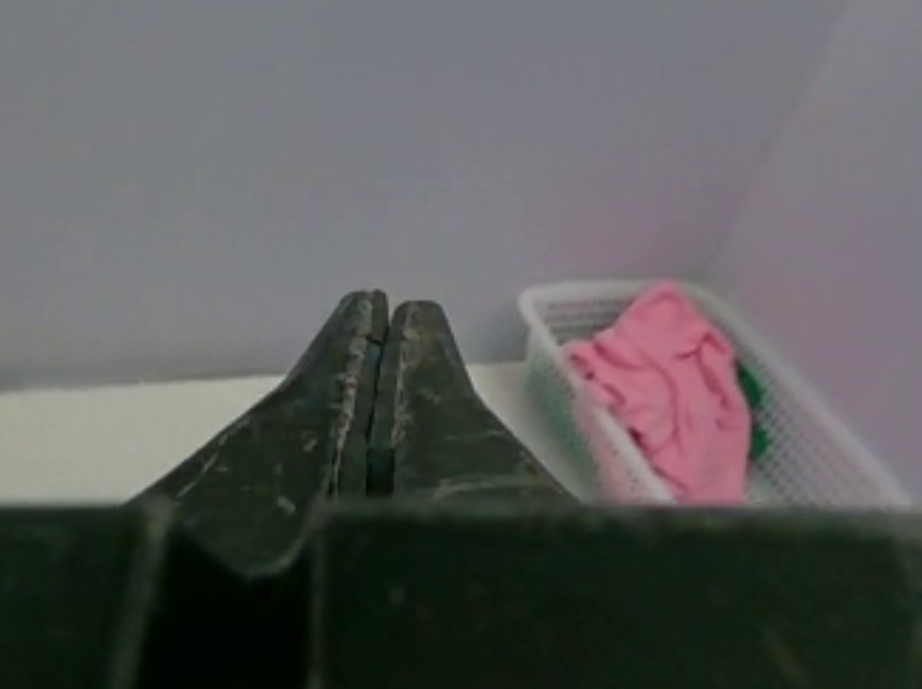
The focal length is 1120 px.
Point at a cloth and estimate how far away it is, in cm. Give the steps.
Position in the image: (656, 370)
Edges: (622, 319), (745, 471)
Size in pixels = √((745 - 622)² + (471 - 319)²) = 196 px
True size ≈ 18.9 cm
Distance from the camera = focal length × true size / size in pixels = 1120 × 18.9 / 196 = 108.0 cm
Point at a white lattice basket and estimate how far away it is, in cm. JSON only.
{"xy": [812, 463], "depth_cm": 107.4}
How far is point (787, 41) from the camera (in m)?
1.077
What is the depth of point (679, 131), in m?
1.089
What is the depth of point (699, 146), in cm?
111.2
